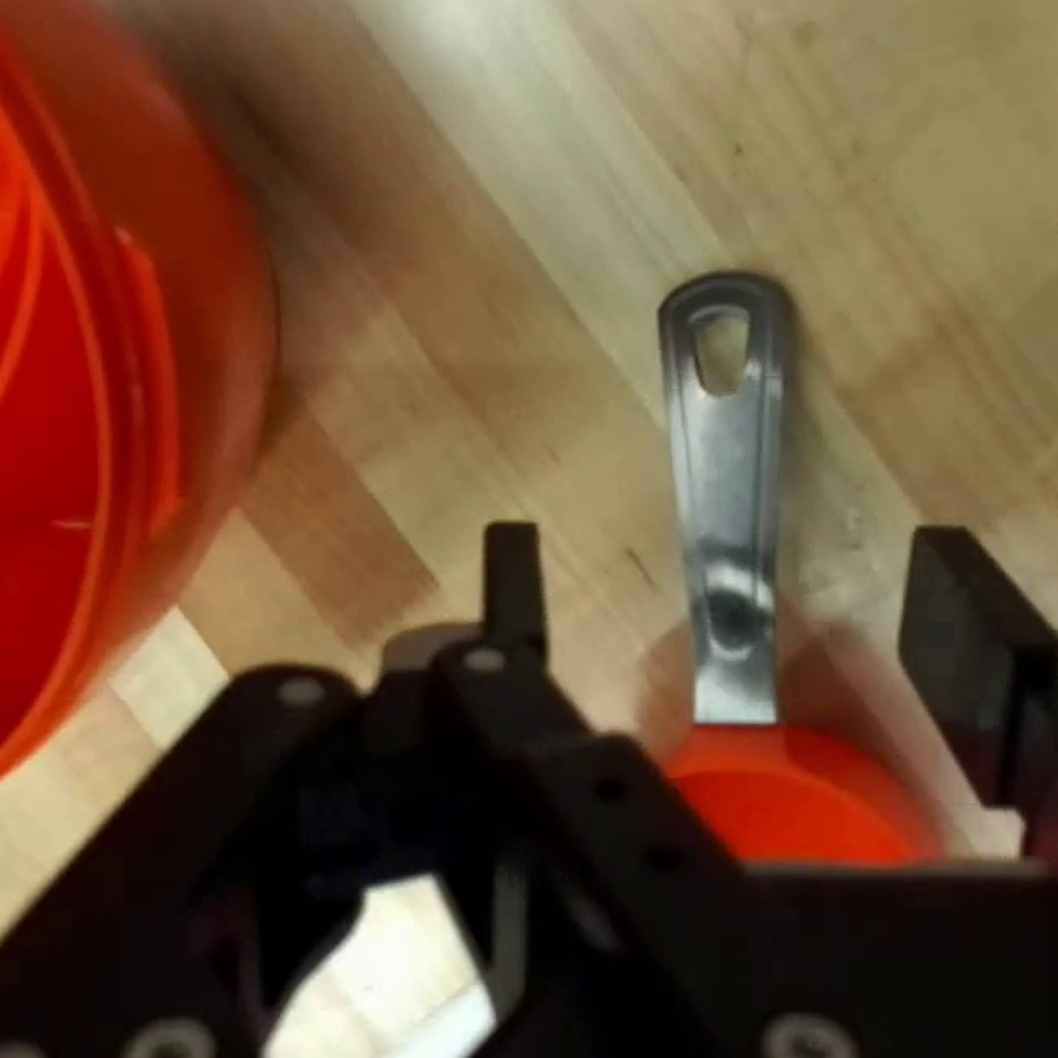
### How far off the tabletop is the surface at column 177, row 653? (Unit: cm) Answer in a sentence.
Its height is 0.0 centimeters.

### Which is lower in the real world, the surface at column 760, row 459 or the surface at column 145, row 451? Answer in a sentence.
The surface at column 760, row 459 is lower.

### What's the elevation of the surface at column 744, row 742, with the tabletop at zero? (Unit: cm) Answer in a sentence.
Its height is 3.0 centimeters.

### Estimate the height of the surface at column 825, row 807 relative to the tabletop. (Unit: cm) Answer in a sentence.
Its height is 3.1 centimeters.

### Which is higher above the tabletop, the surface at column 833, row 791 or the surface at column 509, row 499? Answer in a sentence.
The surface at column 833, row 791 is higher.

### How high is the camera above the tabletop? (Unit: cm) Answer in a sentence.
The camera is at 19.7 centimeters.

